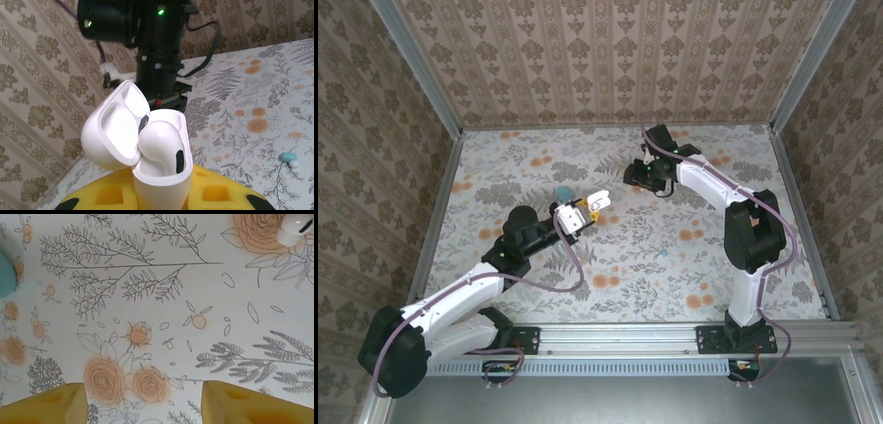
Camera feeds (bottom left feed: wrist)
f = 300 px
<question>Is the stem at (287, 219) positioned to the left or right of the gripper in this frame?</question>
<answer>Should be right.</answer>
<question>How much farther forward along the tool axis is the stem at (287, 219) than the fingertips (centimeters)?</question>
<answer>8.5 centimeters from the fingertips.</answer>
